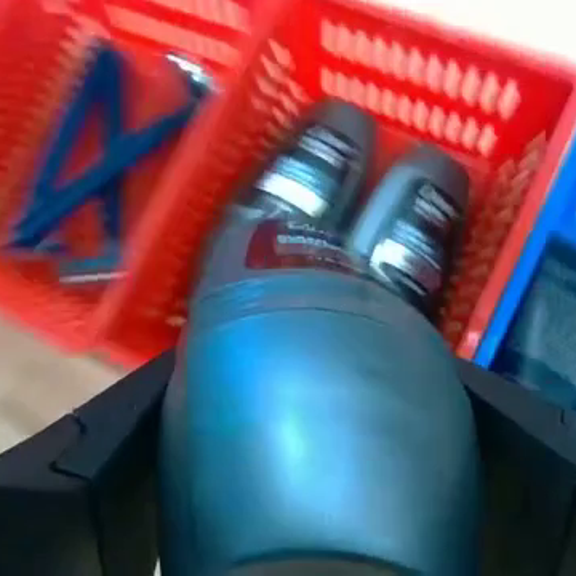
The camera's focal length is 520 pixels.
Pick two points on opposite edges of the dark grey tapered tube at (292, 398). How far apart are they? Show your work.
Real span ≈ 4.4 cm
Edge pixels: (167, 398), (466, 398)
Span in the image = 466 - 167 = 299 px
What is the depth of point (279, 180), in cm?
19.5
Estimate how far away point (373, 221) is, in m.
0.195
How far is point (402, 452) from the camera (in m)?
0.065
